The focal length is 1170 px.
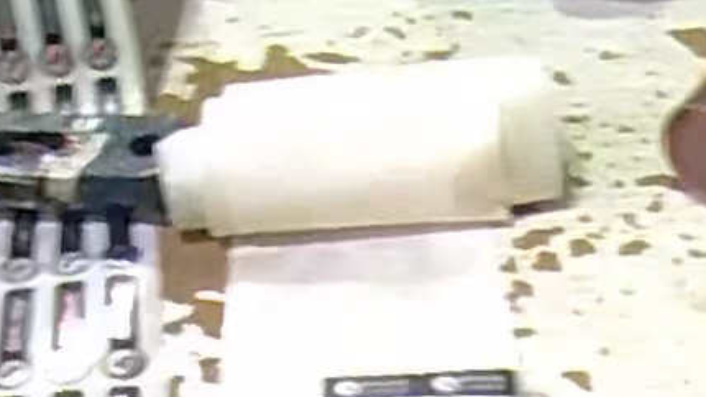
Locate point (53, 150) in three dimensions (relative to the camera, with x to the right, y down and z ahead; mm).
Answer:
(-122, -19, 484)

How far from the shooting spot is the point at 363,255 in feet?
1.49

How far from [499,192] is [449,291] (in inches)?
1.75

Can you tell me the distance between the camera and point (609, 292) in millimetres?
428

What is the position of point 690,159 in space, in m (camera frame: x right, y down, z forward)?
(0.129, -0.015, 0.450)

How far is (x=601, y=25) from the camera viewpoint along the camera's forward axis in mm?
565

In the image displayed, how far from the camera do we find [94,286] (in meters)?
0.45

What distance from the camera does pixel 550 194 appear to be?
0.46 metres

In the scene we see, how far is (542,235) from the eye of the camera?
45.3 centimetres

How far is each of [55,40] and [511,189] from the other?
219mm

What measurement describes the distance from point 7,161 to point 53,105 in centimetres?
5.6

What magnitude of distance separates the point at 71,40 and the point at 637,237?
0.858ft

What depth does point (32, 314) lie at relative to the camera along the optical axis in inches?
17.12

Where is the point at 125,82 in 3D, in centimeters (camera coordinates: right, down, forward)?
(-10.2, -5.1, 53.3)

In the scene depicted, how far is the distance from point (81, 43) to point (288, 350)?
0.646ft

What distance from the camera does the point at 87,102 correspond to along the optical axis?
528mm

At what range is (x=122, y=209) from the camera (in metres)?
0.48
